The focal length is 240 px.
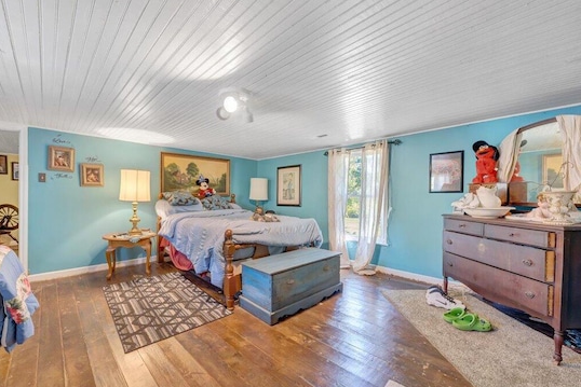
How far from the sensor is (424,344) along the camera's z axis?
200 cm

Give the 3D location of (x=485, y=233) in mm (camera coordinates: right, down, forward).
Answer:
(1805, 385, 2417)

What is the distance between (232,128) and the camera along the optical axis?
10.9 feet

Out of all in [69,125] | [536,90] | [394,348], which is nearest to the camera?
[394,348]

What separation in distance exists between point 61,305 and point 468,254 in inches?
170

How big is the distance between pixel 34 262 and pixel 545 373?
17.6 ft

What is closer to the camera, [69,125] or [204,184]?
[69,125]

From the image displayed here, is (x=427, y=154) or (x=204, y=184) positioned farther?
(x=204, y=184)

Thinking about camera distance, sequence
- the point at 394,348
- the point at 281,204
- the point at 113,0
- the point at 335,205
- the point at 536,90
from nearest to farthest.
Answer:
the point at 113,0, the point at 394,348, the point at 536,90, the point at 335,205, the point at 281,204

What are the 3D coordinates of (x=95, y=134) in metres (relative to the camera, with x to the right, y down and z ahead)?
(-2.99, -0.90, 3.42)

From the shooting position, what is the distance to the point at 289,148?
465 centimetres

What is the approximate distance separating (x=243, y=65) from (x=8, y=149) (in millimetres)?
6278

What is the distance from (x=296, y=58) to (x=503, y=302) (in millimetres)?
2628

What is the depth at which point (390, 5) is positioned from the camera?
125 cm

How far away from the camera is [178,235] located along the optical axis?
324cm

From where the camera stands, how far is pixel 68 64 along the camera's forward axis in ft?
5.25

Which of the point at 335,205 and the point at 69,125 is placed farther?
the point at 335,205

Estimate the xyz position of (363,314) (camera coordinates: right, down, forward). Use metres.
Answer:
(0.72, 1.24, 2.48)

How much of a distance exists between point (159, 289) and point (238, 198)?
2936 millimetres

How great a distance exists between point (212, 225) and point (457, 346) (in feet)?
8.41

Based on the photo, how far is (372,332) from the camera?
2137 mm

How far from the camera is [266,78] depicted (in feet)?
6.28

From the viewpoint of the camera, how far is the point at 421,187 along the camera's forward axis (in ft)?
11.8
